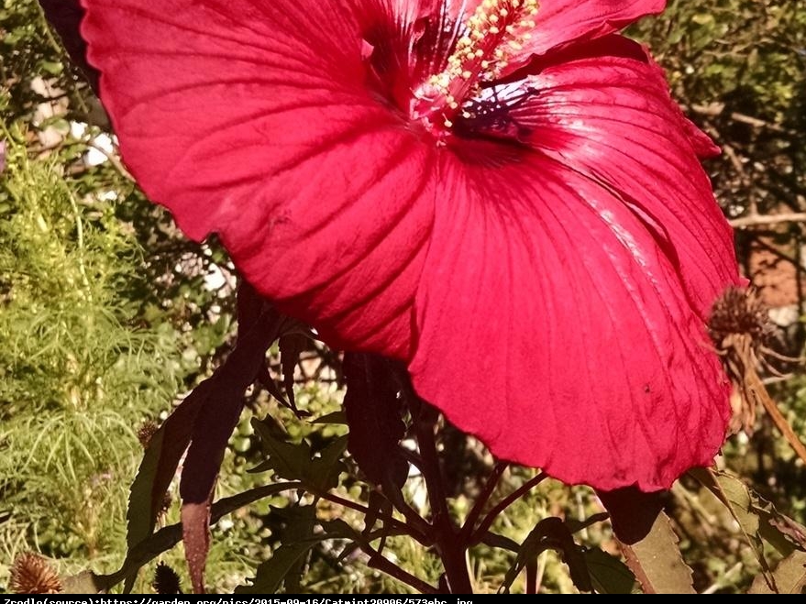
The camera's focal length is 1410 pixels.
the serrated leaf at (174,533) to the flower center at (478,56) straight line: 147 mm
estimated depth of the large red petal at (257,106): 288 mm
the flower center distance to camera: 387 mm
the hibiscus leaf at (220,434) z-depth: 307 mm
